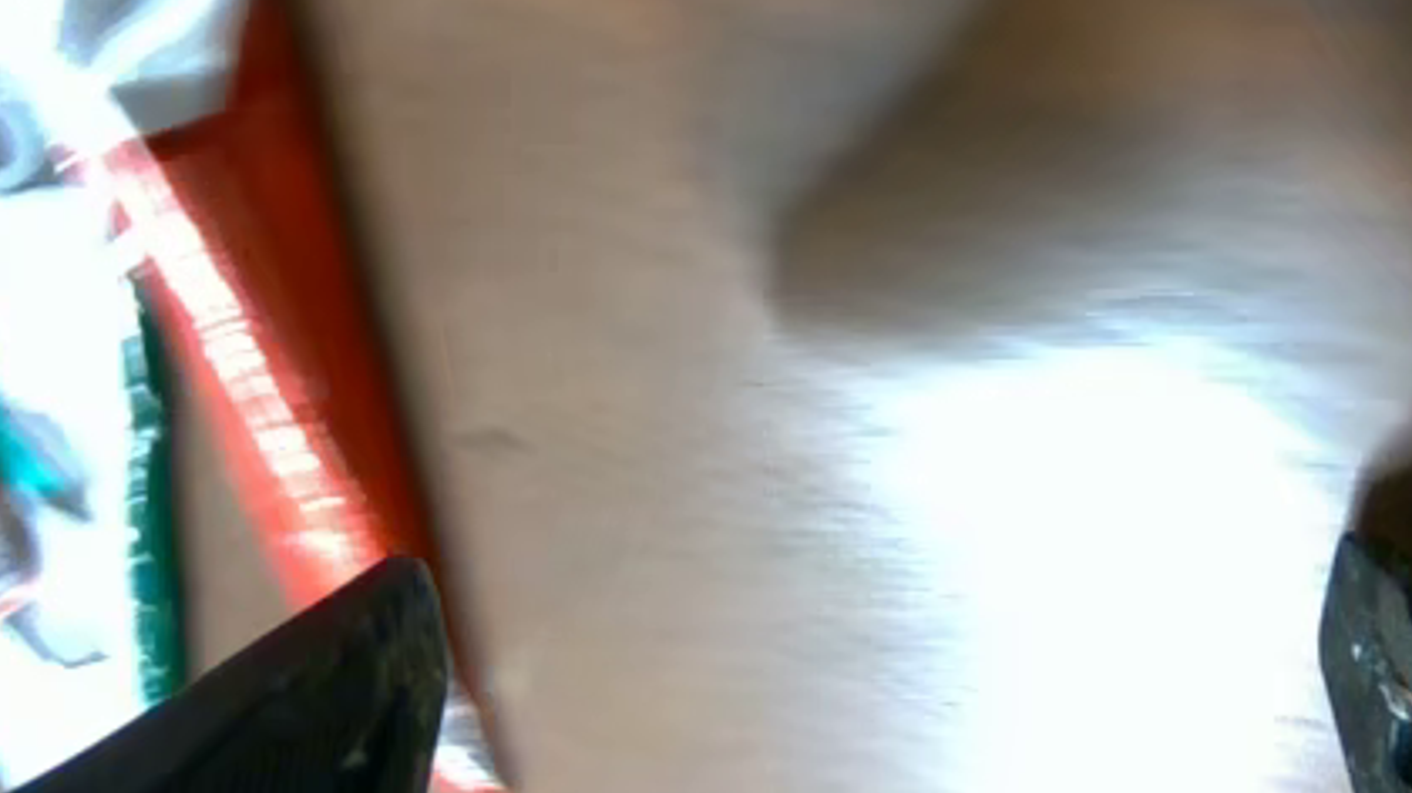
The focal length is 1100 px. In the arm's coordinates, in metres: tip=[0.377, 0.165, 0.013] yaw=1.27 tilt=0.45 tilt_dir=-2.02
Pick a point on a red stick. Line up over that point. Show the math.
Red stick: pixel (267, 317)
Going straight down, the gripper lands at: (963, 496)
Gap right in the image ≈ -0.087 m
Gap up in the image ≈ 0.008 m
Image right, in the arm's axes = (cos(yaw), sin(yaw)) = (cos(1.27), sin(1.27)) = (0.296, 0.955)
Image up, in the arm's axes = (-sin(yaw), cos(yaw)) = (-0.955, 0.296)
Move = gap right × image right + gap up × image up = -0.087 × (0.296, 0.955) + 0.008 × (-0.955, 0.296) = (-0.033, -0.081) m
Goal = tip + move = (0.377, 0.165) + (-0.033, -0.081) = (0.344, 0.084) m
Length of the move = √((-0.033)² + (-0.081)²) = 0.087 m
Lined up to begin with (within 0.02 m)? 0.087 ≥ 0.02, so no
